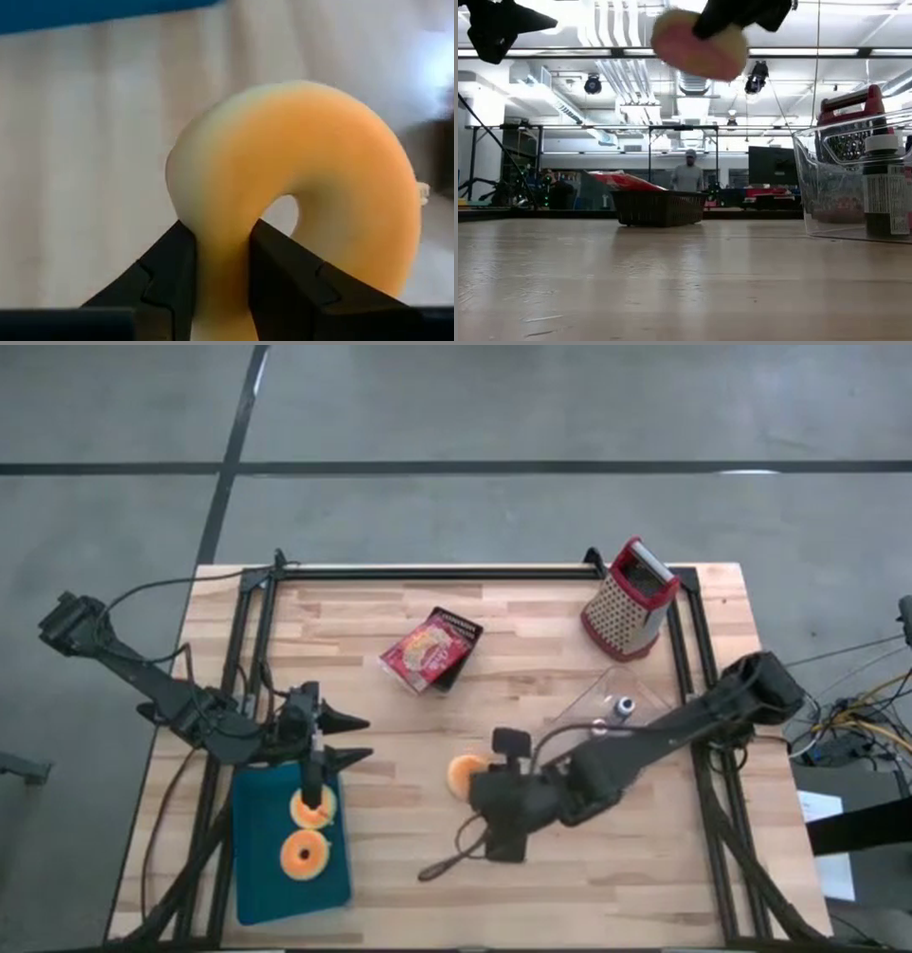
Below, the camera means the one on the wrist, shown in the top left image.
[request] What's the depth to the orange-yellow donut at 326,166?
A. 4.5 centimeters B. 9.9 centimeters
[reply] B
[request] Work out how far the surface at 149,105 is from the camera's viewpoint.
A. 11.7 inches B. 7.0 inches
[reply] A
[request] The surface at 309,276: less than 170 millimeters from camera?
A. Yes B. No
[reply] A
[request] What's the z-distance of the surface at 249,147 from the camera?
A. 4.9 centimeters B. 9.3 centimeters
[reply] B
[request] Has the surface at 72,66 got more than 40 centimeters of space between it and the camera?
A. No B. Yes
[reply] A
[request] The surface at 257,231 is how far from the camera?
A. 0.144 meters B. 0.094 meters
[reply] B
